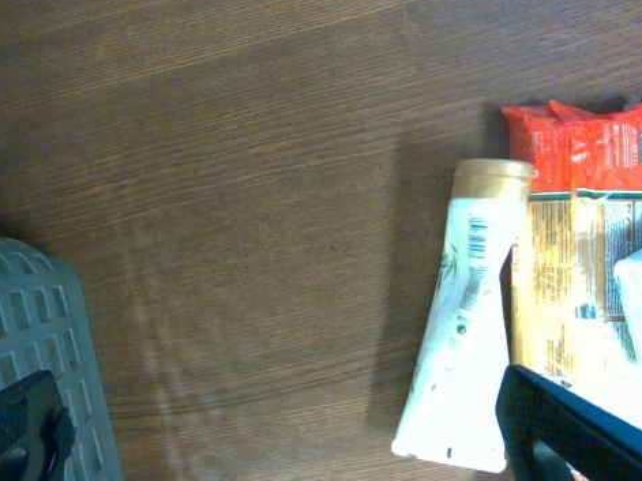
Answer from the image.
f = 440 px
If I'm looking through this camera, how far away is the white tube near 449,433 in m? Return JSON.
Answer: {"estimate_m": 0.308}
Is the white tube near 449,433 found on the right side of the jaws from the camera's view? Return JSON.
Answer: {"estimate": true}
